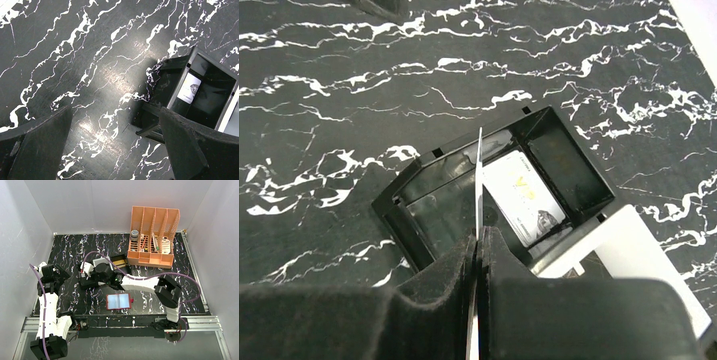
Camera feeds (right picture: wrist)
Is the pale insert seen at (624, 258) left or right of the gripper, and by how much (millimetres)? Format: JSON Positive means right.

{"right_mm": 134}

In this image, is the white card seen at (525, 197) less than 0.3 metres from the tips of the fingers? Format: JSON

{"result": true}

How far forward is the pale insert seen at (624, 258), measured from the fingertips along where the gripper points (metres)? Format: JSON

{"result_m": 0.065}

